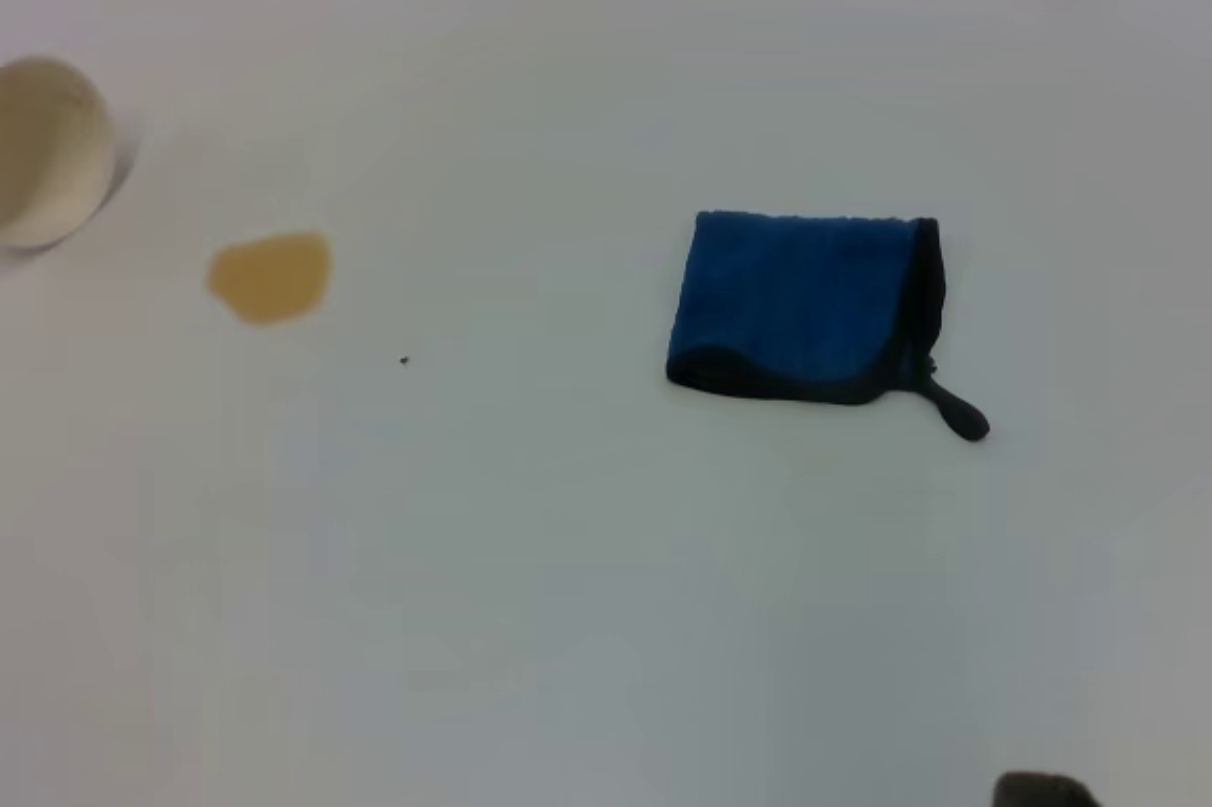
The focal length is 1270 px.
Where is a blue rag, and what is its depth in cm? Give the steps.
Location: (808, 309)
Endpoints: (682, 280), (940, 327)
Size in the image = √((940 − 682)² + (327 − 280)²) = 262 px
Physical size ≈ 12.5 cm
Distance from the camera = focal length × physical size ÷ size in the image = 1270 × 12.5 ÷ 262 = 60.6 cm
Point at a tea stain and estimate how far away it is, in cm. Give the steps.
Location: (269, 275)
Endpoints: (215, 293), (329, 265)
Size in the image = √((329 − 215)² + (293 − 265)²) = 117 px
Physical size ≈ 5.5 cm
Distance from the camera = focal length × physical size ÷ size in the image = 1270 × 5.5 ÷ 117 = 59.7 cm
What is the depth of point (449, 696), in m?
0.508
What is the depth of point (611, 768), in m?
0.493
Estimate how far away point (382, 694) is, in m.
0.509
